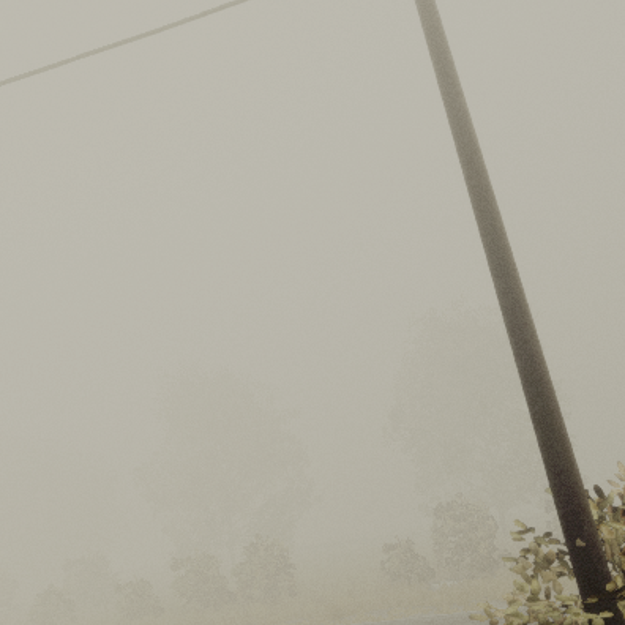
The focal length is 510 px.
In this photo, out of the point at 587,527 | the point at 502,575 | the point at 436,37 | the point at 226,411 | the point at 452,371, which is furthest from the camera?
the point at 226,411

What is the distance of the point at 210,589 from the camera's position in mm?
22789

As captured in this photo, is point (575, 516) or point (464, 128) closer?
point (575, 516)

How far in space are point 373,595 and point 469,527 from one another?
5.37 m

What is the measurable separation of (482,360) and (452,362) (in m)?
3.25

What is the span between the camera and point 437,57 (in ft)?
19.5

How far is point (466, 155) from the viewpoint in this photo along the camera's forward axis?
5450mm

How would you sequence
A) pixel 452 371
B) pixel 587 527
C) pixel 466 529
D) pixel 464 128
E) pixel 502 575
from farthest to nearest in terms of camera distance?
pixel 452 371, pixel 466 529, pixel 502 575, pixel 464 128, pixel 587 527

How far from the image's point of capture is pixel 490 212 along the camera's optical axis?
16.9 ft

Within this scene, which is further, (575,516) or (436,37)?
(436,37)

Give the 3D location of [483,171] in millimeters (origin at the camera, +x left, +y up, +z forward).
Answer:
(-1803, 1463, 5348)

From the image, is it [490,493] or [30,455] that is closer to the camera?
[490,493]

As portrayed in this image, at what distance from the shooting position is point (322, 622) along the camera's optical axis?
17593 mm

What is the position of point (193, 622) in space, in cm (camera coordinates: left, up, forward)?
(469, -1234, 1957)

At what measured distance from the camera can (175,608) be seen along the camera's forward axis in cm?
2347
